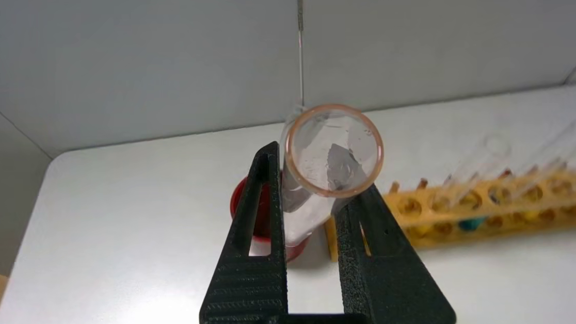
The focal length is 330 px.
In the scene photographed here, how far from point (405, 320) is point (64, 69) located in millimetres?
457

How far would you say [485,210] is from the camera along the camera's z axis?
1.050ft

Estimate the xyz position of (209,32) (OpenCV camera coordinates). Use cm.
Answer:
(-8.8, -14.6, 37.2)

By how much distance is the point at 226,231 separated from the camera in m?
0.42

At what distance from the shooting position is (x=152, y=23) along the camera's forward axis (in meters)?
0.36

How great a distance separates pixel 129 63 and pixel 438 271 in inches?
17.01

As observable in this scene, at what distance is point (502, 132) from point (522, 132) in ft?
0.09

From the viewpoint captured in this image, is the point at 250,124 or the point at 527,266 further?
the point at 250,124

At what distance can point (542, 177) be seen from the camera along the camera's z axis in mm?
339

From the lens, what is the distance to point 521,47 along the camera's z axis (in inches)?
17.60

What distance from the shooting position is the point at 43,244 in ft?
1.38

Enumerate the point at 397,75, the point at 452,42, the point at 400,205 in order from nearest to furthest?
the point at 400,205, the point at 452,42, the point at 397,75

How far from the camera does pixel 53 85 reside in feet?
1.33

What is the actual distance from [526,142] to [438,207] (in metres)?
0.24

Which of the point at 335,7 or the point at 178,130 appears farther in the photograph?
the point at 178,130

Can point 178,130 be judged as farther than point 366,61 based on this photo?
Yes

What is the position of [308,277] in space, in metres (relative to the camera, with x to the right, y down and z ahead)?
(0.023, 0.132, 0.378)

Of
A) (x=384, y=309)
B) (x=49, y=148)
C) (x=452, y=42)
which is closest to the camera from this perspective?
(x=384, y=309)

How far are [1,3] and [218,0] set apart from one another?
21.4 centimetres

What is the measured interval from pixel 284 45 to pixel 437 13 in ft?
0.59

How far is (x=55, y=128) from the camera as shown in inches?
18.26

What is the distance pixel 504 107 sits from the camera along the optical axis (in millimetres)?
500

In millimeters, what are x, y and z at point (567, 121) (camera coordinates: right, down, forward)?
(392, -57, 479)
